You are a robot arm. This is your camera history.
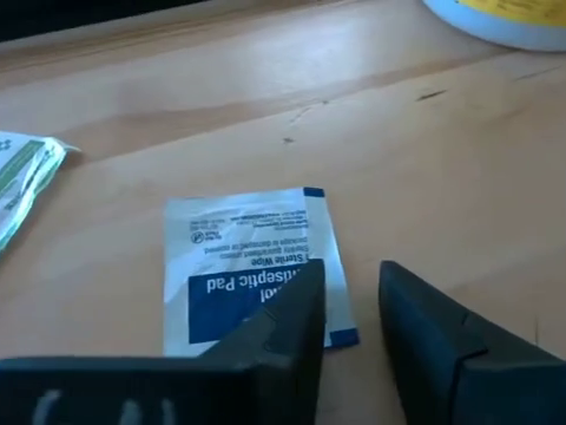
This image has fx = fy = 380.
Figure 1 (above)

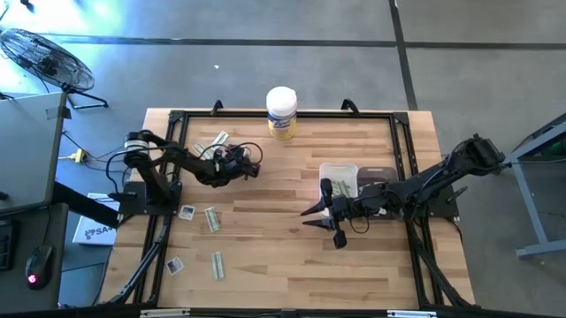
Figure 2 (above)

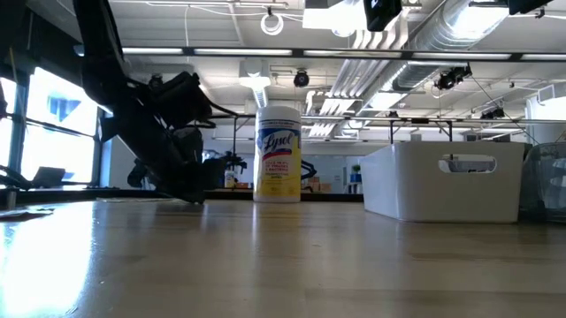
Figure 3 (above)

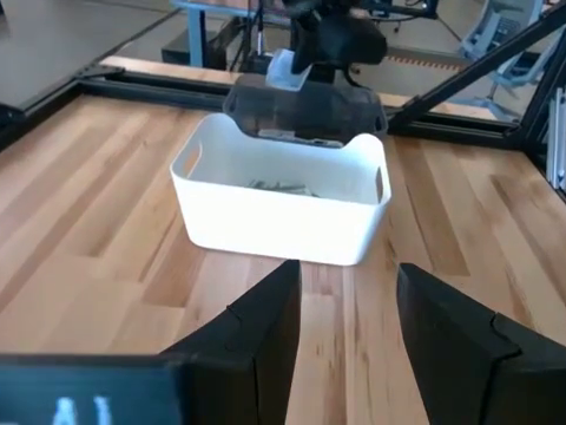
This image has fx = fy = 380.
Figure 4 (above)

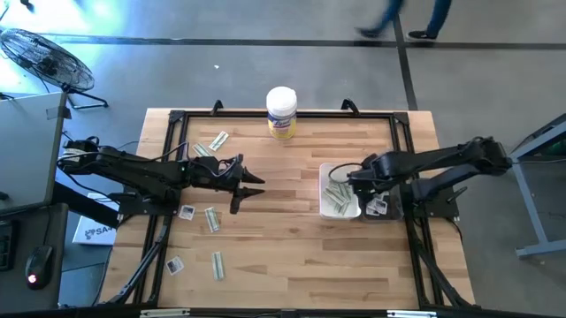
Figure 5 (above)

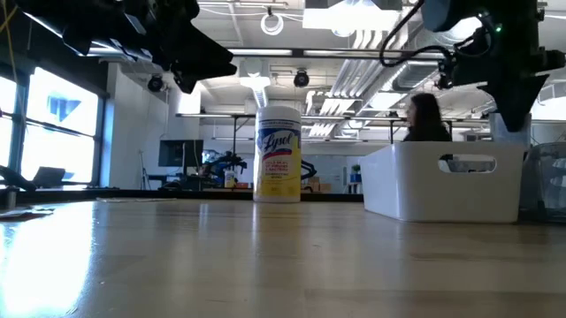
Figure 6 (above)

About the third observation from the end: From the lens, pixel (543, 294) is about 35.5 cm away.
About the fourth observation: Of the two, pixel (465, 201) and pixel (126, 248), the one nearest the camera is pixel (126, 248).
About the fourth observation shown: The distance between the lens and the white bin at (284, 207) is 32.1 cm.
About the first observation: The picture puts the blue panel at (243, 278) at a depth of 11.5 cm.
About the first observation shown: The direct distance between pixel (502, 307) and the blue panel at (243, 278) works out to 7.7 cm.
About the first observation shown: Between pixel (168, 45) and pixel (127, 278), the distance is 11.3 cm.
